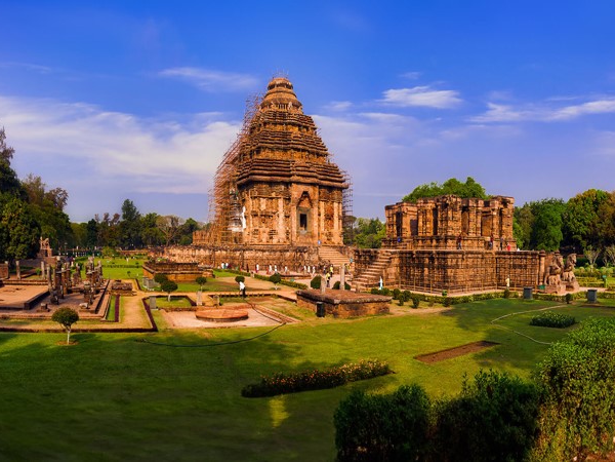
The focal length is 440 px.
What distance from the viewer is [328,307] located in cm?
2209

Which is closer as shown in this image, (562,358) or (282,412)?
(562,358)

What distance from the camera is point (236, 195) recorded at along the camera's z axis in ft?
221

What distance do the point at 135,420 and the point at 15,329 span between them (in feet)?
33.4

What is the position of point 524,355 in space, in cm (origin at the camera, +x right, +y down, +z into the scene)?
(715, 411, 1432)

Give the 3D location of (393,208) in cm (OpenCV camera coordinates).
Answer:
(796, -205, 4047)

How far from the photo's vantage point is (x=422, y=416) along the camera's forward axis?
6371 mm

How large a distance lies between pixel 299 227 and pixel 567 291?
37.9 meters

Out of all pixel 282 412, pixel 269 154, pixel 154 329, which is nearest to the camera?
pixel 282 412

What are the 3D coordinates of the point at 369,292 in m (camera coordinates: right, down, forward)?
(4.47, 4.39, 31.36)

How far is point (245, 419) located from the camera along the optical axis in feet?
29.7

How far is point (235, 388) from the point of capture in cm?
1097

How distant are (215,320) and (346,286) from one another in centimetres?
1462

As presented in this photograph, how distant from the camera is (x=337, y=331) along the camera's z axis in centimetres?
1852

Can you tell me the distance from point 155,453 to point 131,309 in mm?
16594

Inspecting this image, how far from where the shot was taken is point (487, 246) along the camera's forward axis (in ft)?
121

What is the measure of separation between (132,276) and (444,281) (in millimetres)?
28684

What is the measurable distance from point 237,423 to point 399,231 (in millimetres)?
33050

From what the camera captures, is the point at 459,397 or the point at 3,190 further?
the point at 3,190

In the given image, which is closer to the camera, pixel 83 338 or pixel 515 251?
pixel 83 338

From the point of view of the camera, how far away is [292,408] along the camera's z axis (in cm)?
986

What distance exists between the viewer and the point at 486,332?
716 inches

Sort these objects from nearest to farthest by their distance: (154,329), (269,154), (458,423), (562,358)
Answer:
(458,423)
(562,358)
(154,329)
(269,154)
